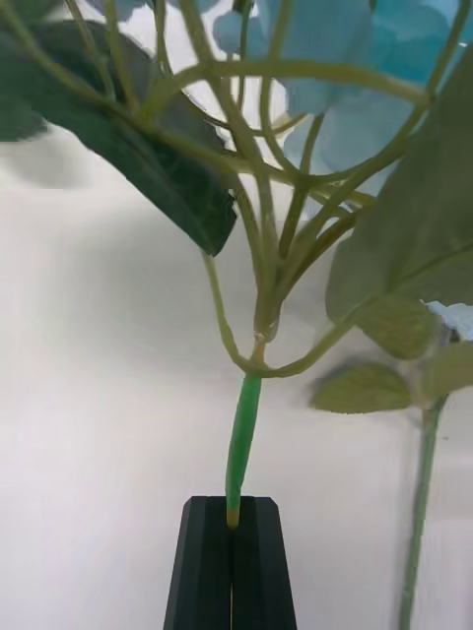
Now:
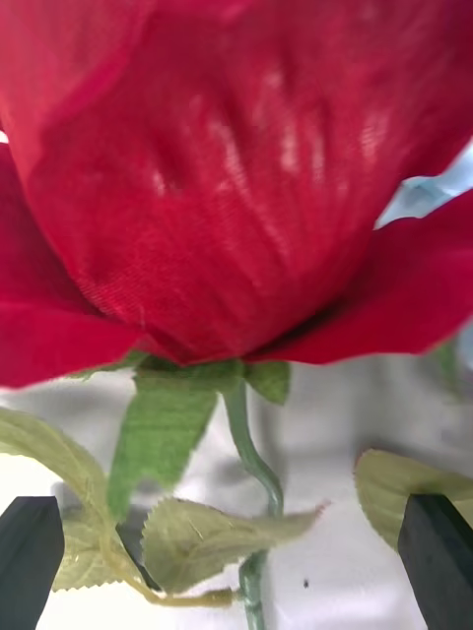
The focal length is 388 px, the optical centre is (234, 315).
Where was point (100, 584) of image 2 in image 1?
[361, 411]
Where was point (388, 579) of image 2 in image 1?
out of view
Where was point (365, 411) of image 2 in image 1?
out of view
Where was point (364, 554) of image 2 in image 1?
out of view
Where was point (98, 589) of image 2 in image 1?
[359, 414]
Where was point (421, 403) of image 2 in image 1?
out of view
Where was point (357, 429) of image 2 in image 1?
out of view
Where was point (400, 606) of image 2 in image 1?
out of view
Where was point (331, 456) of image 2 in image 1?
out of view
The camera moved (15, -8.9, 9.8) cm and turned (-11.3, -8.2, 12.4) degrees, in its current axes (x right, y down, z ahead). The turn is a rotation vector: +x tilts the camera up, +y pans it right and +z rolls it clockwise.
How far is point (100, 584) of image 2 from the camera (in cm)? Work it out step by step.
In image 1: (361, 411)
Lens distortion: too large to triangulate
Depth by eye: about 11.5 cm
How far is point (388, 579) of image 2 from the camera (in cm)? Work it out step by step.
In image 1: out of view, so can't triangulate
Depth by eye: about 12.5 cm
